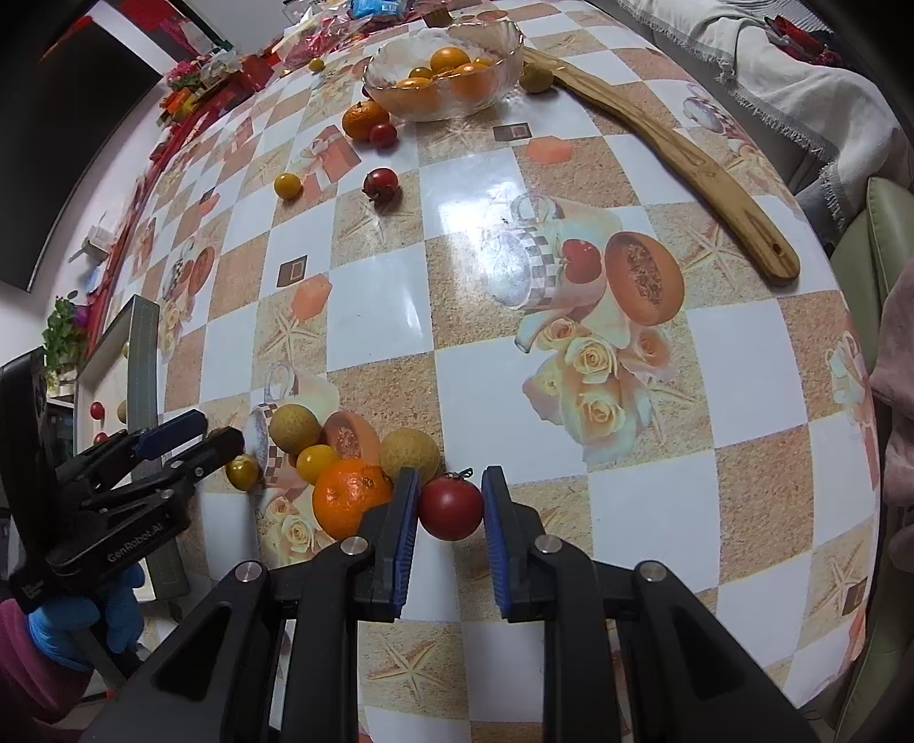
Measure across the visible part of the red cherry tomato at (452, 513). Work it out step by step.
Real span: about 2.4 cm
Endpoints: (439, 476), (461, 539)
Span in pixels = sqrt((461 - 439)^2 + (539 - 476)^2) = 67 px
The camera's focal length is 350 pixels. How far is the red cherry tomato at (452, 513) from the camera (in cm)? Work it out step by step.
Depth = focal length * real span / span in pixels = 350 * 2.4 / 67 = 12.5 cm
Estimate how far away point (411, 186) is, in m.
0.199
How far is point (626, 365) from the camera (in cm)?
14.3
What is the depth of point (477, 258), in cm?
17.4
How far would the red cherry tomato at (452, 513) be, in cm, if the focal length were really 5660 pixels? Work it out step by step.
Depth = focal length * real span / span in pixels = 5660 * 2.4 / 67 = 202.7 cm
